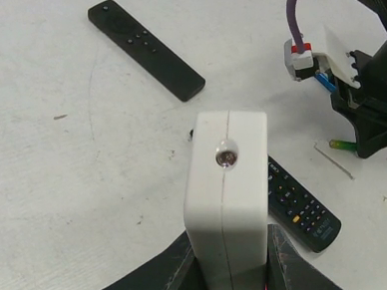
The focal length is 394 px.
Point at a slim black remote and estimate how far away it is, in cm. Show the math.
Position in the image: (147, 49)
Opposite edges: (95, 5), (196, 93)
Size in pixels = sqrt((196 - 95)**2 + (93 - 5)**2) = 134 px
Real size ~ 15.3 cm
Distance = focal length * real size / size in pixels = 394 * 15.3 / 134 = 45.0 cm
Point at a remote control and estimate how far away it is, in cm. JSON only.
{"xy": [301, 207], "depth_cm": 40.6}
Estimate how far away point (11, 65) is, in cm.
38.4
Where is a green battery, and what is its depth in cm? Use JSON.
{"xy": [336, 145], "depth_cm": 48.4}
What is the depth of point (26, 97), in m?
0.376
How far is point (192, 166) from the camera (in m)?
0.096
